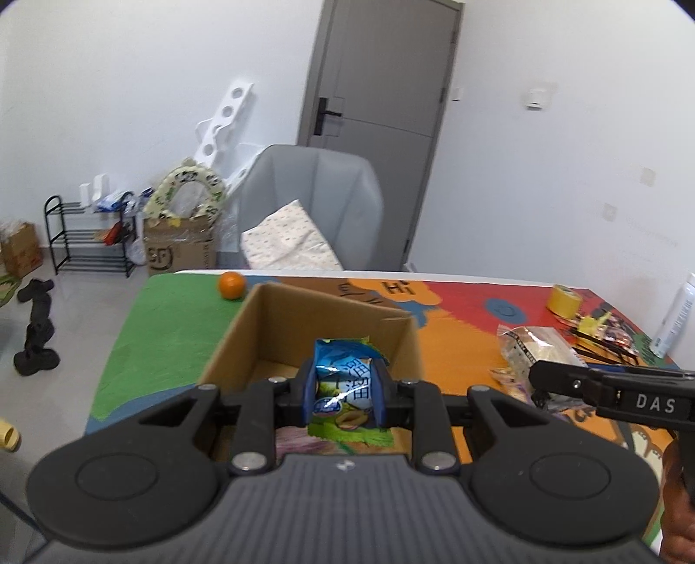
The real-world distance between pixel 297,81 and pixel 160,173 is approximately 96.5 centimetres.
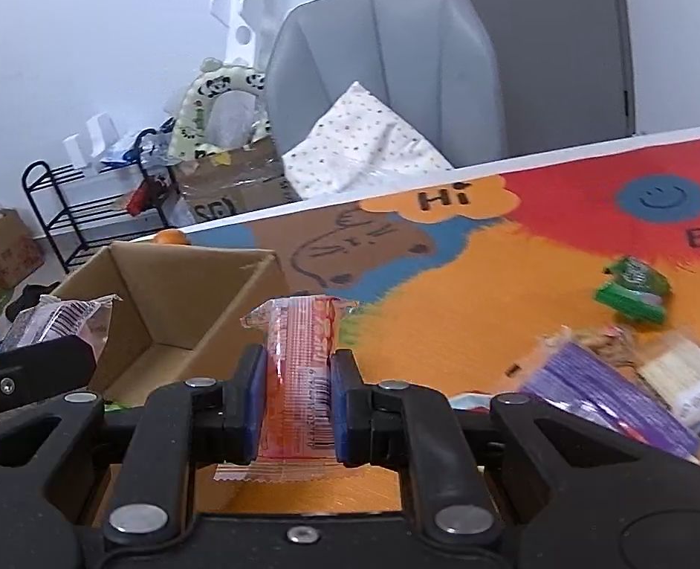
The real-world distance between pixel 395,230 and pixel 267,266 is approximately 22.6 centimetres.
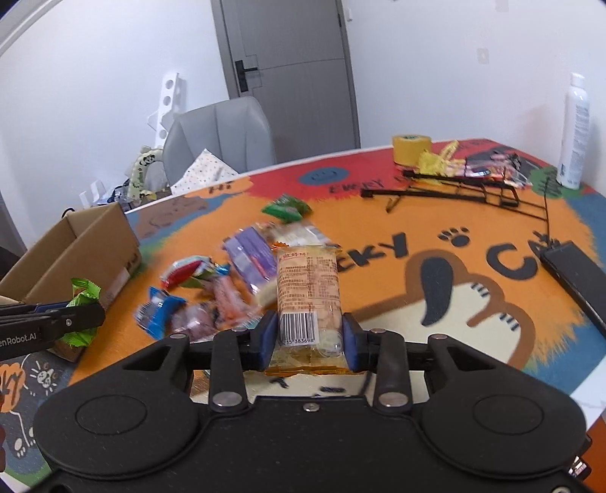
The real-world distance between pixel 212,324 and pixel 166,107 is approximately 189.6 centimetres.
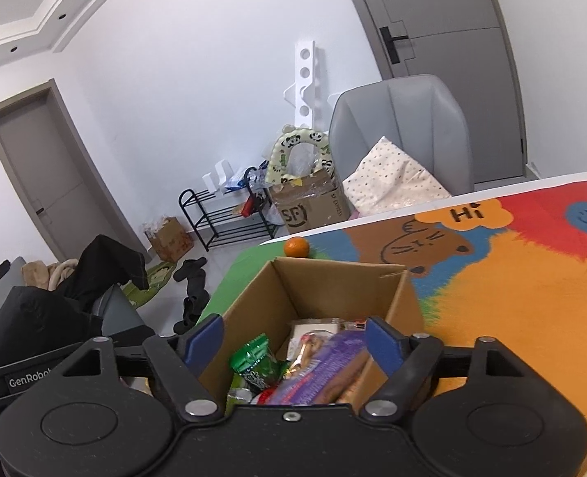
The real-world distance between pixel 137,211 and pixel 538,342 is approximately 296.5 centimetres.
